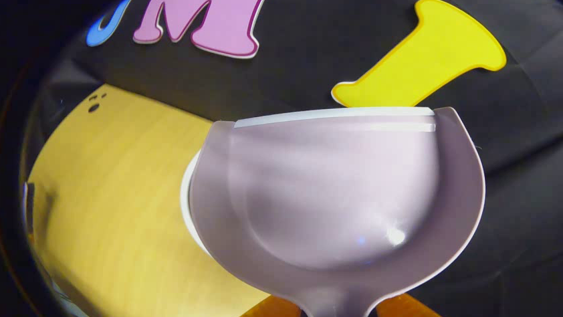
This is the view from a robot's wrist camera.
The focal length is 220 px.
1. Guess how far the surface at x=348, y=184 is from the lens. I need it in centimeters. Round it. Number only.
15
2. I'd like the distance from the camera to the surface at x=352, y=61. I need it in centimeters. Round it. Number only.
33
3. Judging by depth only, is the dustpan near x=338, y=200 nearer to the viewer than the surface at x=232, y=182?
Yes
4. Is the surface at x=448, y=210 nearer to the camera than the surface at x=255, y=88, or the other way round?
surface at x=448, y=210
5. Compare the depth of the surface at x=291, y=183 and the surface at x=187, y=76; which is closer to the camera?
surface at x=291, y=183
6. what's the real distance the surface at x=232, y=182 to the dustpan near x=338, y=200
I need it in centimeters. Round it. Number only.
9
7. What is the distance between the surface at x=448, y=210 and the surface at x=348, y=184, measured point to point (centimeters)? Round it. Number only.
7
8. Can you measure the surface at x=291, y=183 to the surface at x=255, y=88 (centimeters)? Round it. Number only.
35
